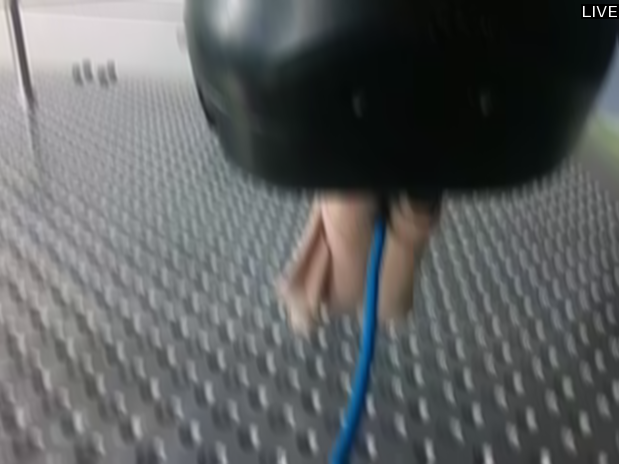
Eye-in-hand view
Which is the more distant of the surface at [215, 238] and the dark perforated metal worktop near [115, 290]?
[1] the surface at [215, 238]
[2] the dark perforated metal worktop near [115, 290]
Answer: [1] the surface at [215, 238]
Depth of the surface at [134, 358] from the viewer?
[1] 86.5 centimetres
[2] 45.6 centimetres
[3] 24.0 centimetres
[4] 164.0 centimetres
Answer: [3] 24.0 centimetres
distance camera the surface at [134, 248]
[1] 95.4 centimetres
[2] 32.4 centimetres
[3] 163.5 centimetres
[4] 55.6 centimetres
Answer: [2] 32.4 centimetres
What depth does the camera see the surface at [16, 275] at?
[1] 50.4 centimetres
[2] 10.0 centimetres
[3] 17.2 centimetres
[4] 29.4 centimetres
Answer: [4] 29.4 centimetres
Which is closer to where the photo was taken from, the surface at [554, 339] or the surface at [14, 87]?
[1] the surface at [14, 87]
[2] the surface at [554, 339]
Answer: [2] the surface at [554, 339]
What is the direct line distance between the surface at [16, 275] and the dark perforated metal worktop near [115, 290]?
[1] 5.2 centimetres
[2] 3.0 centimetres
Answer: [1] 5.2 centimetres
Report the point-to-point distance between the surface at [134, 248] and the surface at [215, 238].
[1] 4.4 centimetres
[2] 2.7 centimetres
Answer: [1] 4.4 centimetres
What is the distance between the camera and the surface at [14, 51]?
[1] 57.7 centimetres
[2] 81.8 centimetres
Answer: [1] 57.7 centimetres
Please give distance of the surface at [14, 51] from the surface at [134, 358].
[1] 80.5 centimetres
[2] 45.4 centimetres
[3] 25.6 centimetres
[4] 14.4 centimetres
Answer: [2] 45.4 centimetres
